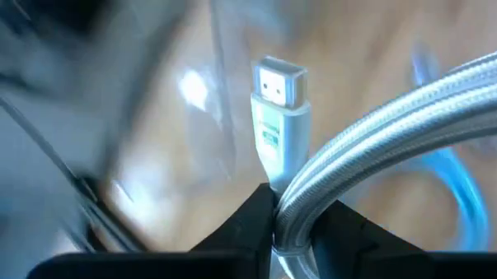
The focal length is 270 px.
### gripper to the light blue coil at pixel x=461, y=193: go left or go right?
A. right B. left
A. right

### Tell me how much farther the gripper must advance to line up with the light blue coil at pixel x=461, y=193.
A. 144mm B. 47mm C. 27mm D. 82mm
A. 144mm

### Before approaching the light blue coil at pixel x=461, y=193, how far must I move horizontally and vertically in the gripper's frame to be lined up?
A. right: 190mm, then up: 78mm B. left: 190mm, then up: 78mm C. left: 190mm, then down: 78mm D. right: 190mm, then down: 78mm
D. right: 190mm, then down: 78mm

